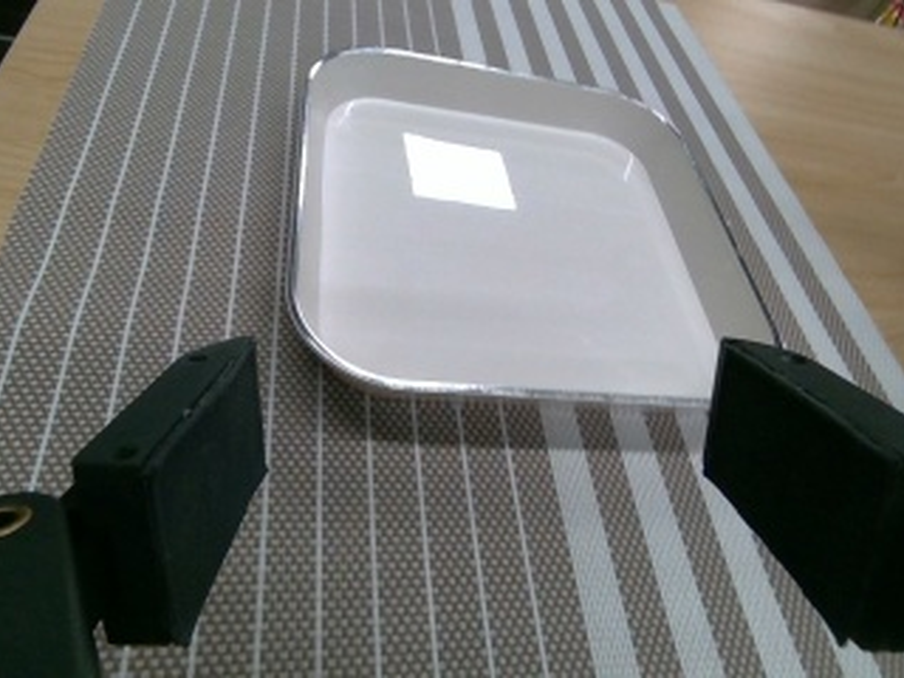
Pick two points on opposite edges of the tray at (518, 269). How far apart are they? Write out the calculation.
Physical size ≈ 15.1 cm
Edge pixels: (297, 214), (733, 249)
Apparent size = sqrt((733 - 297)^2 + (249 - 214)^2) = 437 px
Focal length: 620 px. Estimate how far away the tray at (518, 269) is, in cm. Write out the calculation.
Depth = focal length * physical size / apparent size = 620 * 15.1 / 437 = 21.4 cm
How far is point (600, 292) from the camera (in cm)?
21.2
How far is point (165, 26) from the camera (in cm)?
24.3
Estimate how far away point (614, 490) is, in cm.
16.9
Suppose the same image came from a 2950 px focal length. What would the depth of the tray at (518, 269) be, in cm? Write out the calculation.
Depth = focal length * physical size / apparent size = 2950 * 15.1 / 437 = 101.9 cm
